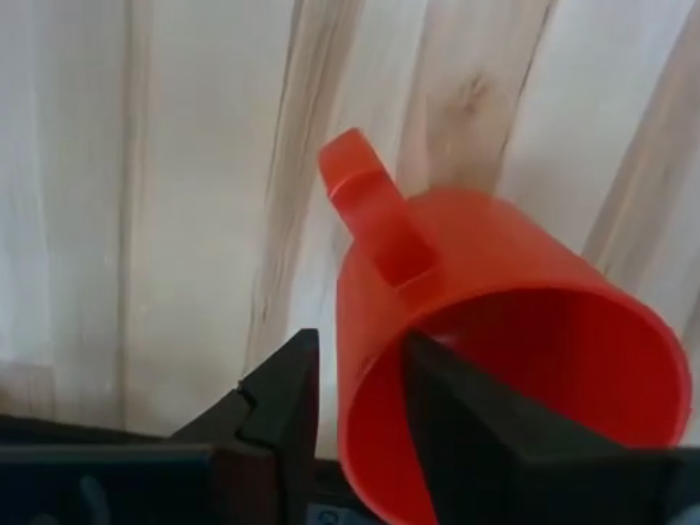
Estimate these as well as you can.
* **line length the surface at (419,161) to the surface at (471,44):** 0.043 m.
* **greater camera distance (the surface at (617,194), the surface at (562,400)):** The surface at (617,194).
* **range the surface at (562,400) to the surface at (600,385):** 0.013 m.
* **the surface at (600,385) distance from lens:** 0.142 m.
